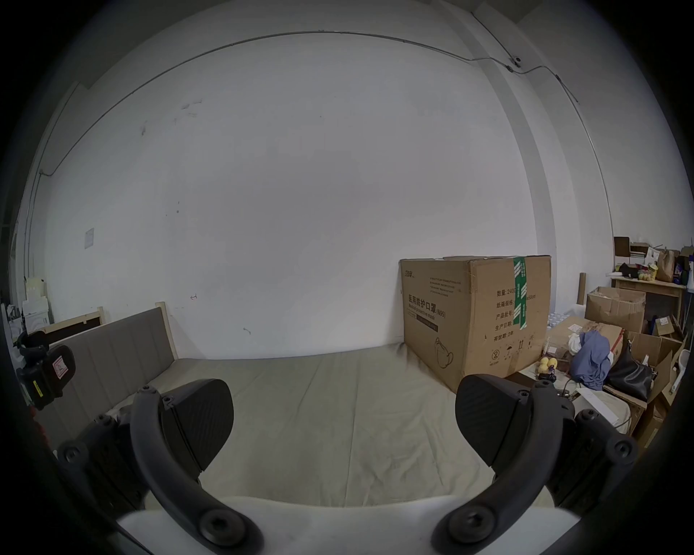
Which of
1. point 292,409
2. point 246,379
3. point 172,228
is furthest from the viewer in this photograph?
point 172,228

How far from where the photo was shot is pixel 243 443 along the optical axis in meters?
0.447

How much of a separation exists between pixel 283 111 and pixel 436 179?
1.095 m

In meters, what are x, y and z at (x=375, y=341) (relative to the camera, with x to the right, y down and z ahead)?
(0.172, 0.384, 1.200)

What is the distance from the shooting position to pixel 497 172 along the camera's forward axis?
4.013ft

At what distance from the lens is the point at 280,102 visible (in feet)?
3.256

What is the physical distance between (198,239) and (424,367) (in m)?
1.424

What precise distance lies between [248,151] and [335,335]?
1.238 metres

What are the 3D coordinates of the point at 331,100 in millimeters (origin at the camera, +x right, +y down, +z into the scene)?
(-107, -1190, 1035)

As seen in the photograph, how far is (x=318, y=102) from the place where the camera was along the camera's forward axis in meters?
1.026

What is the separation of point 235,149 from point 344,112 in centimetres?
73.2

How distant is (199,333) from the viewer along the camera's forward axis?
104.8cm

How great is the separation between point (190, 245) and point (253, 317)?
59.3 centimetres

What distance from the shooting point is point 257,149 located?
1012mm

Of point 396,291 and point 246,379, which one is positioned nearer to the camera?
point 246,379

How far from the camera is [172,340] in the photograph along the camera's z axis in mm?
1005

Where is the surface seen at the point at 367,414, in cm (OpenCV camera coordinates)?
(6.8, 46.4, 60.1)

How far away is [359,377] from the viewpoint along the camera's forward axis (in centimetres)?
85.2

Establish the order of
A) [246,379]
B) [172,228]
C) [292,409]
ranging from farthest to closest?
[172,228] → [246,379] → [292,409]

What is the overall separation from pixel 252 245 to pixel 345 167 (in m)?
0.692

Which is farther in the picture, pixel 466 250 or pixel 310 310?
pixel 466 250

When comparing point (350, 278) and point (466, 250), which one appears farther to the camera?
point (466, 250)

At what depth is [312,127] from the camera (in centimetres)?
104.2
